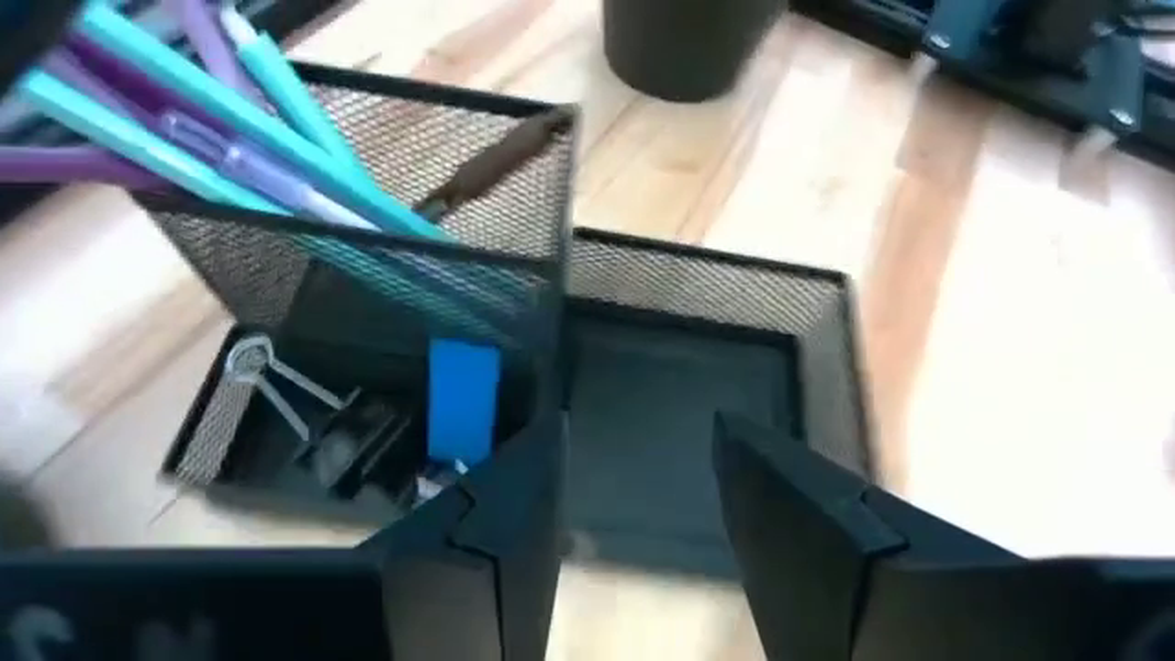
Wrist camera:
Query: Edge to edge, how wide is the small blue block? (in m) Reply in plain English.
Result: My estimate is 0.021 meters.
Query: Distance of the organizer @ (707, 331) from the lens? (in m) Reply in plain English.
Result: I'd say 0.243 meters.
